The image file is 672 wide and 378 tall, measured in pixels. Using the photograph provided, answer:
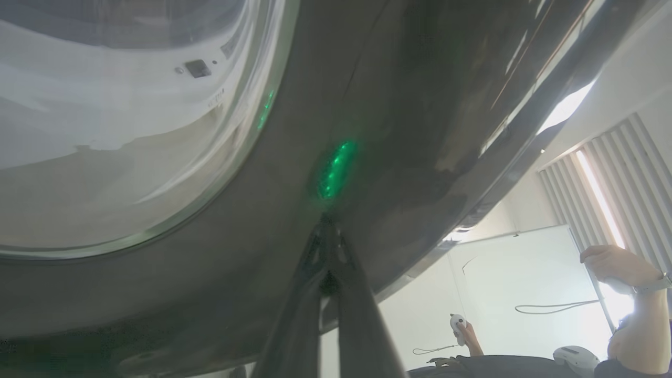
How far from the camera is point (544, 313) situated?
4.446 ft

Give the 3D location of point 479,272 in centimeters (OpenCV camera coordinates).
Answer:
(83.1, 40.5, 149.3)

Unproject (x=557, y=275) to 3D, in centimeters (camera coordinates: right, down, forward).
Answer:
(121.9, 39.9, 138.5)

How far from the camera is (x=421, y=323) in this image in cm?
148.8

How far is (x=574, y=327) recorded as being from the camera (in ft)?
4.29

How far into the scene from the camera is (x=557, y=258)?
1.41m

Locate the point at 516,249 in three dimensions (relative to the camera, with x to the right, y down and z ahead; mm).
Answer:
(1043, 264, 1471)

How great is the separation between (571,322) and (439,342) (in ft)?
2.30

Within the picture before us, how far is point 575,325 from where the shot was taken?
130.7 centimetres

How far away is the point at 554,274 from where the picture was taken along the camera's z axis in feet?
4.56

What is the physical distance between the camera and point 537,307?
136.6cm

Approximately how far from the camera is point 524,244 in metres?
1.47

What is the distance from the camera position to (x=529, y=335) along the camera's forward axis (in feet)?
4.42
